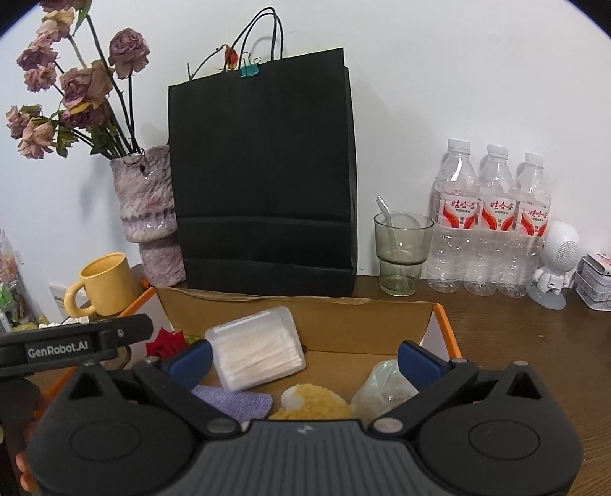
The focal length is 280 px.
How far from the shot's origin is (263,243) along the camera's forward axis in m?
0.368

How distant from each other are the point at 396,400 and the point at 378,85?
0.392 meters

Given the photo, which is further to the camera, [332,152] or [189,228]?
[189,228]

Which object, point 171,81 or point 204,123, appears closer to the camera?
point 204,123

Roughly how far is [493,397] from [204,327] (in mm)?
326

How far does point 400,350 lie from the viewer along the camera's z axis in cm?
12.9

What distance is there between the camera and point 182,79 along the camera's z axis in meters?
0.382

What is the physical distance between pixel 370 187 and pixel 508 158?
0.760ft

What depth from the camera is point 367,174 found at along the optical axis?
0.403 metres

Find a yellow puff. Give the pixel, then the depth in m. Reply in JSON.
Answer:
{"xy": [313, 401], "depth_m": 0.191}

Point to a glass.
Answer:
(401, 252)

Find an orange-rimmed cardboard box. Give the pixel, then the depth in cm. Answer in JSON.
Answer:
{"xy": [443, 324], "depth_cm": 23.0}

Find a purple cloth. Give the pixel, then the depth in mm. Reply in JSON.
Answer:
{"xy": [233, 401], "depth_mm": 241}

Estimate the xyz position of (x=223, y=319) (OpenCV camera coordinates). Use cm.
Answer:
(-9.6, 5.2, 31.8)

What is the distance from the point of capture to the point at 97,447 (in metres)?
0.038

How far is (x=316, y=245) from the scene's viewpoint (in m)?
0.346

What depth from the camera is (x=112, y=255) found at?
429 millimetres

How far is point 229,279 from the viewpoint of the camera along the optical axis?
0.404 metres

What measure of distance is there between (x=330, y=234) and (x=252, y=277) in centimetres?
13.1

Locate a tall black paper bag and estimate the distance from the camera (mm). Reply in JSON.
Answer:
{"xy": [264, 183], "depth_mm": 331}

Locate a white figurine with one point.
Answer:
(554,263)

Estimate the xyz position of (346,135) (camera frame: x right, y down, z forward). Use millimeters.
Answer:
(42, -146, 272)

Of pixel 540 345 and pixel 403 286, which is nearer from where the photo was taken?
pixel 540 345
